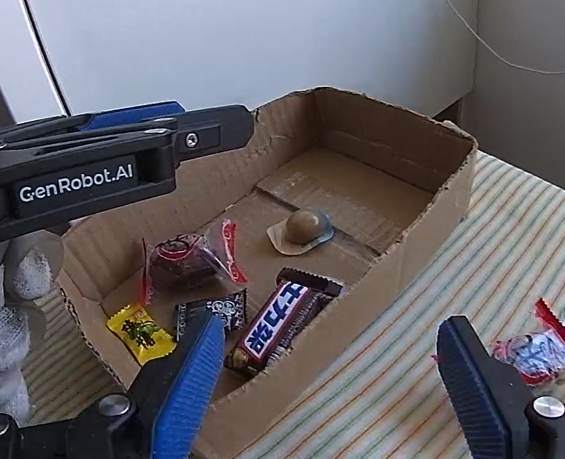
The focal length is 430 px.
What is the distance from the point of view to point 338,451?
197mm

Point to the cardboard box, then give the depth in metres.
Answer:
[435,162], 0.302 metres

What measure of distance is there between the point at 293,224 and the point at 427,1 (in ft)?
1.347

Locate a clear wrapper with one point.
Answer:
(299,229)

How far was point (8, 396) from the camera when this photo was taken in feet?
0.466

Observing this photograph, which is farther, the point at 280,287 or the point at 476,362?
the point at 280,287

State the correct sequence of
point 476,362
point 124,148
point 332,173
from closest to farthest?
point 476,362 < point 124,148 < point 332,173

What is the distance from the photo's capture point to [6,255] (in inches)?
5.35

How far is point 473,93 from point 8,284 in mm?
757

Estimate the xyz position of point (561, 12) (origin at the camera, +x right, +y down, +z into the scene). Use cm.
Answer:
(40.0, -31.7, 46.6)

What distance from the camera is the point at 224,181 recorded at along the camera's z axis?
341mm

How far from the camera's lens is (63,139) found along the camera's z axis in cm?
12.3

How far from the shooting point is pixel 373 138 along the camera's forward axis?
34.3 centimetres

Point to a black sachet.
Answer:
[217, 306]

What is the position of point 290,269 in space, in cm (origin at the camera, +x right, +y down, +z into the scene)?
(0.5, 2.5, 26.7)

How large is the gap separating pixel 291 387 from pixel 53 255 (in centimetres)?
13.1

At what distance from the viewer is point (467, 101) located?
0.712 metres

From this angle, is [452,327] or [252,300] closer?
[452,327]

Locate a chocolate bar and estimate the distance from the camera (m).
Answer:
(286,322), 0.231 m

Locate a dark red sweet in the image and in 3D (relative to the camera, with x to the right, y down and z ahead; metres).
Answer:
[184, 260], at (-0.062, 0.020, 0.268)

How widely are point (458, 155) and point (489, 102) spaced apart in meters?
0.489

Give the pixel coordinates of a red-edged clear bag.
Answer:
[544,350]

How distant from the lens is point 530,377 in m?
0.178
